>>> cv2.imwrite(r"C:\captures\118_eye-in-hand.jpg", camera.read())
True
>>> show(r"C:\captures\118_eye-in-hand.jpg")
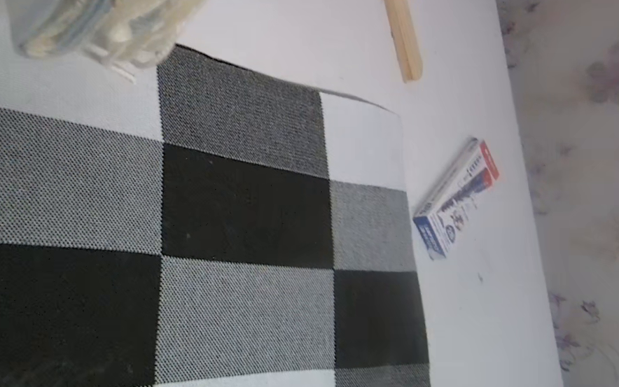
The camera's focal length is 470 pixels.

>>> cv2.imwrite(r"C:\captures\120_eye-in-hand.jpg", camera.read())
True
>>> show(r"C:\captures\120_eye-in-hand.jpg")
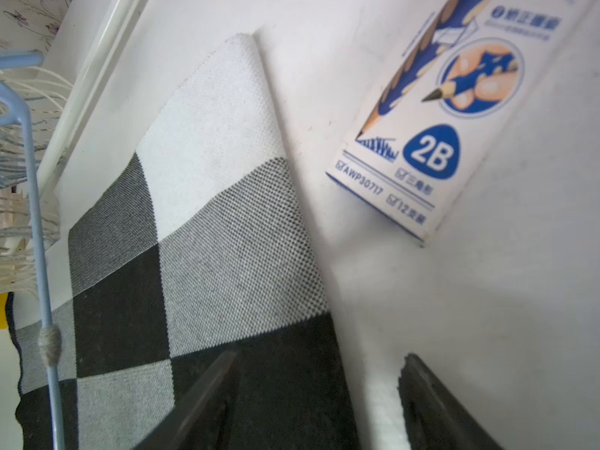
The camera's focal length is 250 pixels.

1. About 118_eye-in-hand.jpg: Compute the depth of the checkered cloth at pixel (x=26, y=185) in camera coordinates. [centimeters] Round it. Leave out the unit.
24
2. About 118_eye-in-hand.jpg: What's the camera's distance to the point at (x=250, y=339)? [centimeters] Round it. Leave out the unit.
34
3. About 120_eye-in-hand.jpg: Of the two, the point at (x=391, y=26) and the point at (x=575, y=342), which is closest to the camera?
point at (x=575, y=342)
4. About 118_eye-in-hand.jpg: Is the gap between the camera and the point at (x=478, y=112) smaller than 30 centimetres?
nope
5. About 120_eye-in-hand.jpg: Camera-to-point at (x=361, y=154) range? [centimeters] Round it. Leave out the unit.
10
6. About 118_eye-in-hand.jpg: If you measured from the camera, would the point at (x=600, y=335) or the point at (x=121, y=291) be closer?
point at (x=121, y=291)
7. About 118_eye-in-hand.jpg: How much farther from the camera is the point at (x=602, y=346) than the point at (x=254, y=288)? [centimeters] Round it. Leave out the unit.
45
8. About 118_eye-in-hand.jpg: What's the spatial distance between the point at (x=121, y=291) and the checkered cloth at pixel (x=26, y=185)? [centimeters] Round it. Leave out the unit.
8
